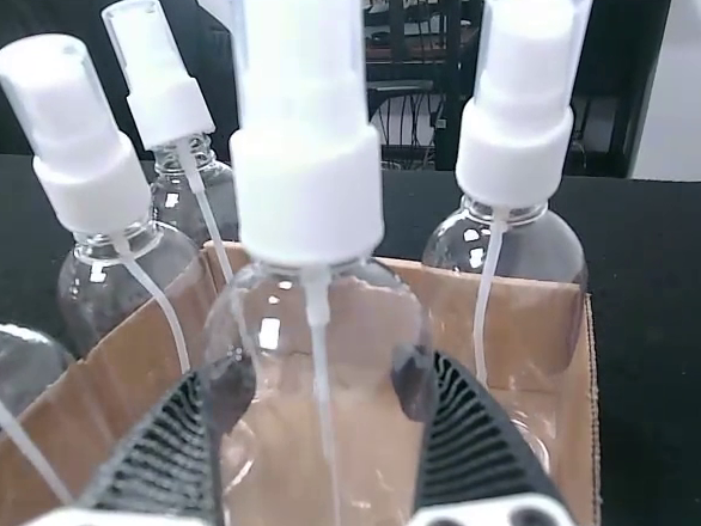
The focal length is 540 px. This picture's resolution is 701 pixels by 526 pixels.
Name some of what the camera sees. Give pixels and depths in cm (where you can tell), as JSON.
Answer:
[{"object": "held bottle", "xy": [315, 329]}, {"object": "white wall", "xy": [692, 90], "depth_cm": 143.1}]

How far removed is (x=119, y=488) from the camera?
0.273ft

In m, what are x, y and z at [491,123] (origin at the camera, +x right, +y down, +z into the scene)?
(0.032, -0.032, 0.123)

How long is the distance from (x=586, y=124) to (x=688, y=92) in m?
0.29

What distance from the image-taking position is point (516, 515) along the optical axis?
3.03 inches

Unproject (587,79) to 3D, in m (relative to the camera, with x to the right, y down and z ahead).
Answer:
(0.698, -0.540, 1.581)

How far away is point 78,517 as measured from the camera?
3.00 inches

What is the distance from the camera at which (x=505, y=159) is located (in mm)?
126

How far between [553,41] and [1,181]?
1.474ft

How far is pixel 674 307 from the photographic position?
23.7 centimetres

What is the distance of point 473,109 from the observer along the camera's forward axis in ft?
0.42

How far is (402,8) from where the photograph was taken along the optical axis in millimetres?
1088

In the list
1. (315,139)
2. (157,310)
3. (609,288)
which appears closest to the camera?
(315,139)

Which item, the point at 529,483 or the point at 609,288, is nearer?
the point at 529,483

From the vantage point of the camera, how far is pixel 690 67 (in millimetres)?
1402

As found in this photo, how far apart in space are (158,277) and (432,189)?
0.23 metres

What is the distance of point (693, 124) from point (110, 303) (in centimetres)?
171.5

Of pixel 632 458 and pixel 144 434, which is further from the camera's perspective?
pixel 632 458
